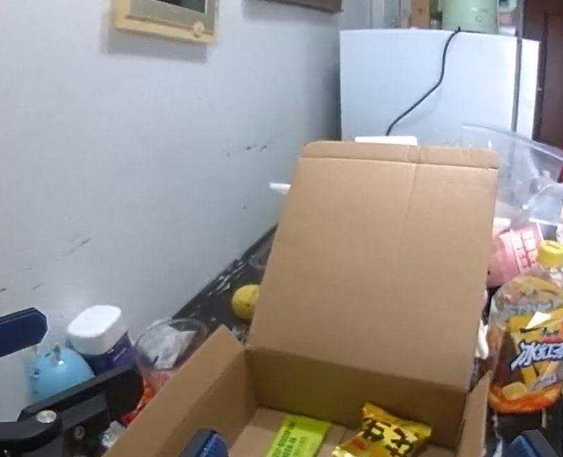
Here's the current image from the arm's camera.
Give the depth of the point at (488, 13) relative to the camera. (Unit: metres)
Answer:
0.897
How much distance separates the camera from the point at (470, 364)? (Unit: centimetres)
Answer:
34.3
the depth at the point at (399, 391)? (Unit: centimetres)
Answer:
37.2
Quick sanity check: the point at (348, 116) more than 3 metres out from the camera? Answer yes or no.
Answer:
No.
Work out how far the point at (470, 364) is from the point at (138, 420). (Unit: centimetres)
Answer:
29.7
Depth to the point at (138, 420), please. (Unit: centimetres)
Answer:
31.6
